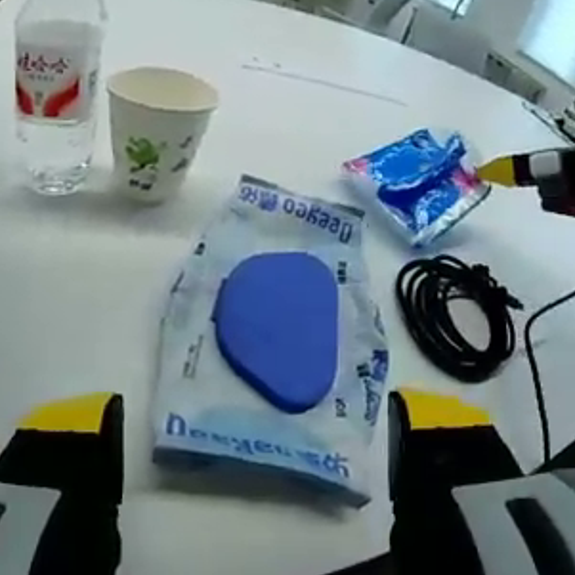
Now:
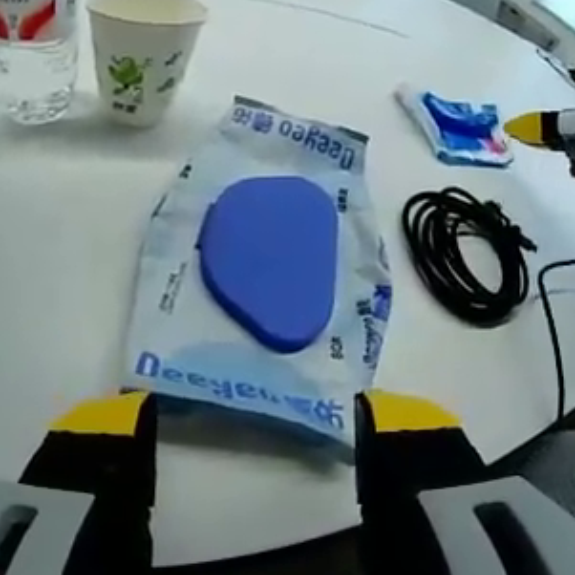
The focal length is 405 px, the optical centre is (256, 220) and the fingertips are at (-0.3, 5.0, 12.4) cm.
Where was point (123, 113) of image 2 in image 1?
[138, 190]
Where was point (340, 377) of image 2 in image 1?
[345, 433]
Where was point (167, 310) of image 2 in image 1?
[189, 377]
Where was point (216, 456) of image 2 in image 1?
[233, 504]
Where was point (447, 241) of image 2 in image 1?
[438, 305]
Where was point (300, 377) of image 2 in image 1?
[309, 434]
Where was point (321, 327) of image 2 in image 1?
[326, 389]
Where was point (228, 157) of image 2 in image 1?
[238, 234]
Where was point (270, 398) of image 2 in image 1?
[284, 452]
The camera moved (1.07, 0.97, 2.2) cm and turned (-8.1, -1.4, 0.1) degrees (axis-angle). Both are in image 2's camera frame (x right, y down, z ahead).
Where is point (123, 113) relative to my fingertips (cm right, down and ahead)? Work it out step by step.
In image 1: (138, 190)
Lens distortion: too large to triangulate
Depth ≈ 24.1 cm
Right of the camera ≈ -8.5 cm
Down from the camera ≈ -6.8 cm
Offset = (right, down, depth) − fingertips = (-8.5, -6.8, 24.1) − (-0.3, 5.0, 12.4) = (-8.2, -11.8, 11.7) cm
Is that point where the fingertips would close? no
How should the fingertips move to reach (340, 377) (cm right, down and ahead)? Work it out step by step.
In image 1: (345, 433)
Lens distortion: too large to triangulate
Depth ≈ 17.3 cm
Right of the camera ≈ 3.9 cm
Down from the camera ≈ 7.2 cm
Offset = (right, down, depth) − fingertips = (3.9, 7.2, 17.3) − (-0.3, 5.0, 12.4) = (4.2, 2.2, 4.9) cm
Is that point where the fingertips would close? no
